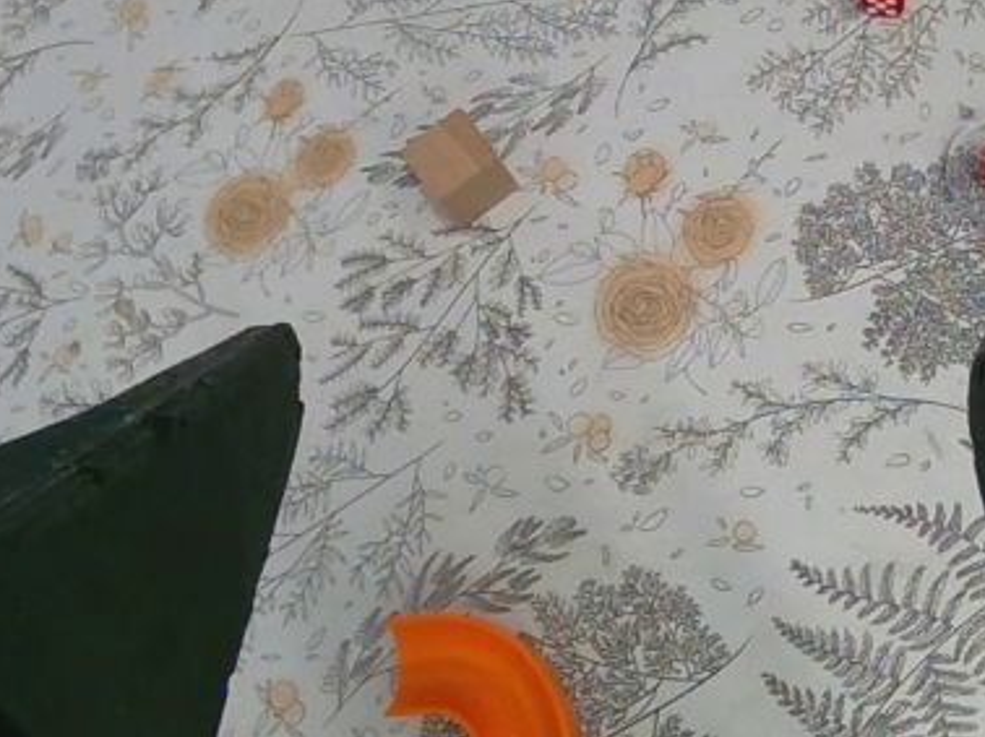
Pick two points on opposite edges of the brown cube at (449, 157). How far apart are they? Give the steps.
Real size ≈ 4.0 cm
Opposite edges: (428, 127), (487, 210)
Size in pixels = √((487 − 428)² + (210 − 127)²) = 102 px
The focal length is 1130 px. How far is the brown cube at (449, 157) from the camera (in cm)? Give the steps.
Depth = focal length × real size / size in pixels = 1130 × 4.0 / 102 = 44.3 cm
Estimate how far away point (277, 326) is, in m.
0.15
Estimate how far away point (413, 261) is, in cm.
45.8
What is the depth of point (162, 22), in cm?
53.7
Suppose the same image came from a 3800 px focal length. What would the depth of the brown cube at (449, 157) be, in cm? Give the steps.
Depth = focal length × real size / size in pixels = 3800 × 4.0 / 102 = 149.0 cm
